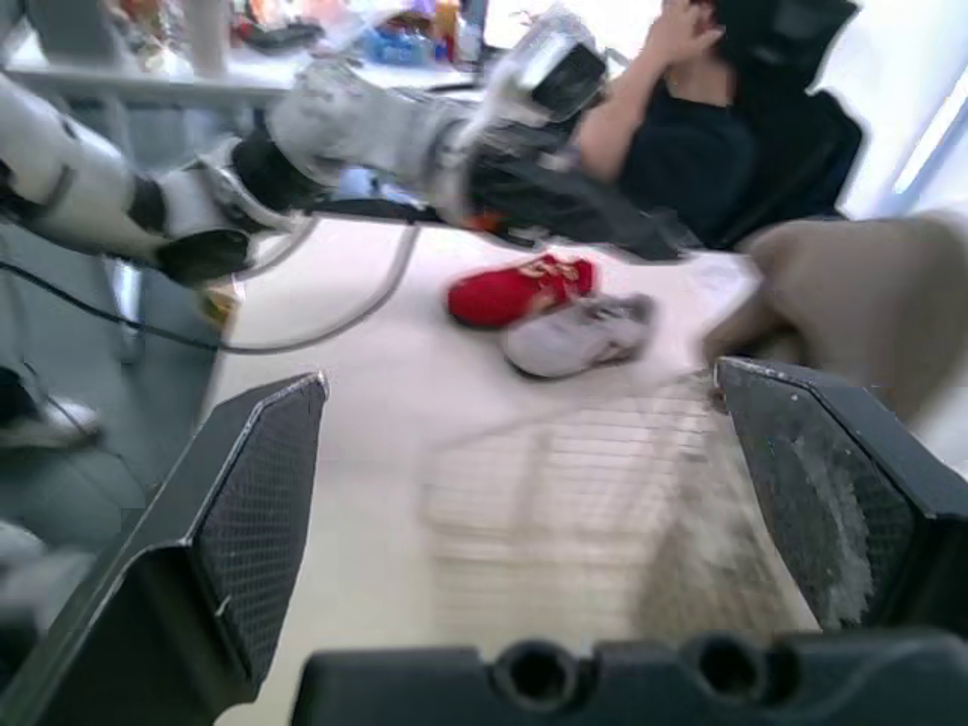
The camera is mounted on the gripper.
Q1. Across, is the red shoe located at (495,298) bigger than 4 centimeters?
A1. yes

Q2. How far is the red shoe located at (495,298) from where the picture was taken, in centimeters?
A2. 61.0

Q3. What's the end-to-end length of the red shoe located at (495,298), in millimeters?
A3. 164

